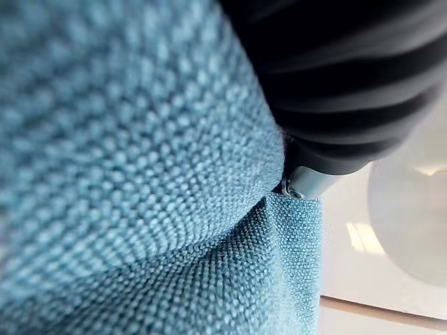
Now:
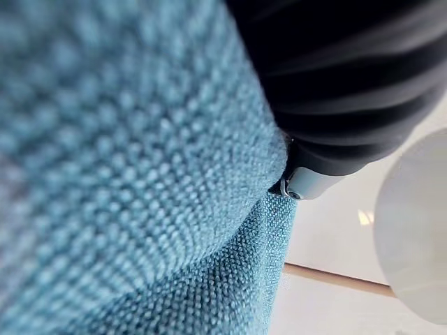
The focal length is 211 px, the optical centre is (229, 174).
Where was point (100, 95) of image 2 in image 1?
moved
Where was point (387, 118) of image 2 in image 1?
on the gripper
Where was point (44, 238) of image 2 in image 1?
moved
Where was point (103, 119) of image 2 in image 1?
moved
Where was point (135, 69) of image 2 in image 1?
moved
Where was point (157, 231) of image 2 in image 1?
moved
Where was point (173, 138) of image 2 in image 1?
moved
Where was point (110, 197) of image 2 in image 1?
moved
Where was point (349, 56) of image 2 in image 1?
on the gripper
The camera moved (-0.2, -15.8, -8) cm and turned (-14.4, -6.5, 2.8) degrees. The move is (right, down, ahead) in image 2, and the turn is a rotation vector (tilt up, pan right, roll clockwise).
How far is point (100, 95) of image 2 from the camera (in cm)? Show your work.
Same point in image 1: it moved, so can't triangulate
Depth by eye ≈ 4.1 cm
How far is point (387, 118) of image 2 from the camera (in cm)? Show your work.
Same point in image 1: it moves with the camera, so can't triangulate
Depth by eye ≈ 5.9 cm
